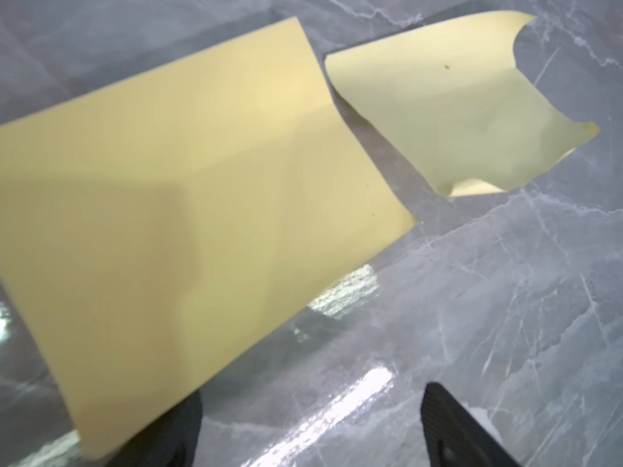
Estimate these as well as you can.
Question: What lateral and vertical jog brings the TCP onto the line toward the yellow page located at (435, 83)?
Answer: right: 5.2 cm; up: 8.1 cm

Question: 5.9 cm forward along the gripper axis — would that still leave it short of the yellow page located at (435, 83)?
Answer: yep

